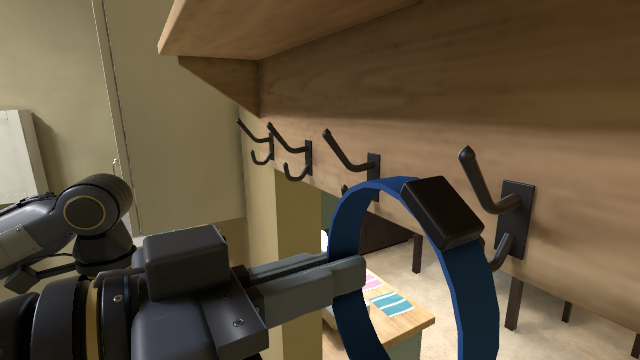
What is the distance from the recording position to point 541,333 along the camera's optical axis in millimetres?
2290

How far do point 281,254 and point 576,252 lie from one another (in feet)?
2.026

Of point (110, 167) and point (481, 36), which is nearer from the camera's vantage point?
point (481, 36)

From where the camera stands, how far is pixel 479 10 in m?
0.231

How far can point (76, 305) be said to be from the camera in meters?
0.126

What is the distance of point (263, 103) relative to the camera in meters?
0.642

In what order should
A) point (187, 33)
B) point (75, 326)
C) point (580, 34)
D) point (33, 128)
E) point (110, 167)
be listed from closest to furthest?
point (75, 326)
point (580, 34)
point (187, 33)
point (33, 128)
point (110, 167)

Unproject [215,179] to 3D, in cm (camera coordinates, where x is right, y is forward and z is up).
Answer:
(-29.4, 86.5, 0.1)

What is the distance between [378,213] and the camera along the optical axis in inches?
14.38

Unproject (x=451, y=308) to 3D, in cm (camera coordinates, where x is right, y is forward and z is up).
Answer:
(110.1, 257.8, -107.6)

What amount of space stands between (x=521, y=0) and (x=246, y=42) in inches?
14.11

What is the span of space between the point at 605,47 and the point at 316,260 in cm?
20.9

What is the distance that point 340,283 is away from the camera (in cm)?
19.4

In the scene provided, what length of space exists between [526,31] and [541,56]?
0.021 metres

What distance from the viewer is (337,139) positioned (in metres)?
0.420

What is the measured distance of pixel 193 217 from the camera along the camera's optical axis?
2.807 feet

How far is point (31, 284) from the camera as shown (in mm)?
367

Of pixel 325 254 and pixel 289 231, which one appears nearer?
pixel 325 254

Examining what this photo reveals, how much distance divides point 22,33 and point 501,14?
9.433ft

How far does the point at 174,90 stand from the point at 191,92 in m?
0.040

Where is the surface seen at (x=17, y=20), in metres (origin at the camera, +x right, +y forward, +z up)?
(-1.959, 1.994, 1.033)

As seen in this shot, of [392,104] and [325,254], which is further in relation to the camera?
[392,104]

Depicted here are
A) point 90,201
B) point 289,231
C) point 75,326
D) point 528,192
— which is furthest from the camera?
point 289,231
